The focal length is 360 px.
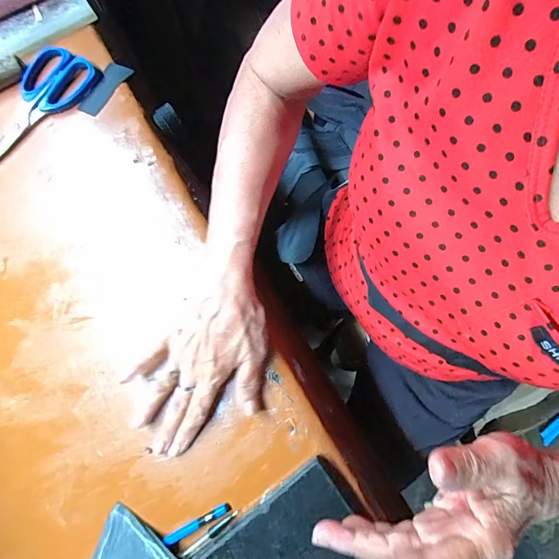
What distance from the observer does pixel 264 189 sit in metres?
0.319

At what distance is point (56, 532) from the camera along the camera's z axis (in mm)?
359

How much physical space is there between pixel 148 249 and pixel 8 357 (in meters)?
0.162

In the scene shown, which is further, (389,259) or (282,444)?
(282,444)

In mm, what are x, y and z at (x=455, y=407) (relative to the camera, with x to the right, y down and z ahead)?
(216, 154, 424)

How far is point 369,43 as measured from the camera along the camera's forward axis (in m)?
0.200

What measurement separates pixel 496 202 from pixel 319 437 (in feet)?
0.861

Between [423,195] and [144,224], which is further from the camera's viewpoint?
[144,224]

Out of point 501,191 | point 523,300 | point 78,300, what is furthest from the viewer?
point 78,300

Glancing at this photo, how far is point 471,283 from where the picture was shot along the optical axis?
222mm

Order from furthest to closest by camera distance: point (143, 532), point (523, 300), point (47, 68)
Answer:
point (47, 68) → point (143, 532) → point (523, 300)

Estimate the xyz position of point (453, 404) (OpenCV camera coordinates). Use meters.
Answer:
(0.214, 0.150, 0.425)

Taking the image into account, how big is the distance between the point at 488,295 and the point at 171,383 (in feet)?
0.919

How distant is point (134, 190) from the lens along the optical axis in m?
0.411

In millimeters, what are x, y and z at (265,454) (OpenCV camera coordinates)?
(-9, 157, 348)

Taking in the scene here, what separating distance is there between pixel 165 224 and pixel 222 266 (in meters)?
0.113

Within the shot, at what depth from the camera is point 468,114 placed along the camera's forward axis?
0.166 meters

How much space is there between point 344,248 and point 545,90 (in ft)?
0.904

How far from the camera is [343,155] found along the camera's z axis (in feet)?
2.427

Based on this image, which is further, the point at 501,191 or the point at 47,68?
the point at 47,68

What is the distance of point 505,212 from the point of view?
18.1cm

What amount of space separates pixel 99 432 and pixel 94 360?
0.215 ft

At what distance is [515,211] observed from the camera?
0.175 metres
